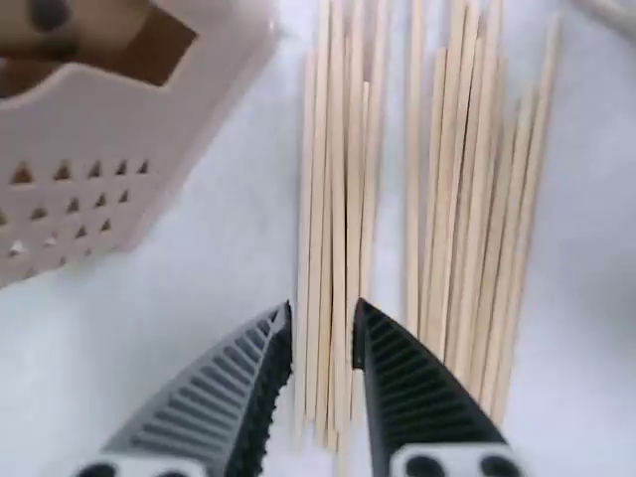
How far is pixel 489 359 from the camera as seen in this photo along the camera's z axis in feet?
0.730

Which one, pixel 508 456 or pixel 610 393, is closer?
pixel 508 456

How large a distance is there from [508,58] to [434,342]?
0.451 ft

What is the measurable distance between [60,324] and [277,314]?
8.04 inches

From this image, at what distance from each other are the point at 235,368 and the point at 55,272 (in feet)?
0.692

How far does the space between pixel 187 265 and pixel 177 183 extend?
0.149 ft

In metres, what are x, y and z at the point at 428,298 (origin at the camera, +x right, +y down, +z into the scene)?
(0.055, 0.029, 0.225)

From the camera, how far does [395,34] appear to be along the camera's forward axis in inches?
8.19

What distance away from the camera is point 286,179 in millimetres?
229

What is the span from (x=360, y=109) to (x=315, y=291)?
9.4 cm

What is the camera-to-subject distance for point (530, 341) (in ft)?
0.716

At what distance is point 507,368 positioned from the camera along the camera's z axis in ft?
0.727

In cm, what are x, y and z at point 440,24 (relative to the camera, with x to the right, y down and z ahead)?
(5.5, -9.7, 20.4)

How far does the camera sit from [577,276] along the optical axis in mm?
209

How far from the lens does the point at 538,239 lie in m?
0.210

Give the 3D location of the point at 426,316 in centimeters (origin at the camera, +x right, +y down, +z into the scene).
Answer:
(5.4, 3.9, 22.7)

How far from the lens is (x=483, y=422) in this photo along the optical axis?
84 mm

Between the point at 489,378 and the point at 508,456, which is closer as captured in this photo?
the point at 508,456

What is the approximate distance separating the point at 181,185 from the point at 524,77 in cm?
17.6

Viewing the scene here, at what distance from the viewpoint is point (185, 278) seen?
0.817ft
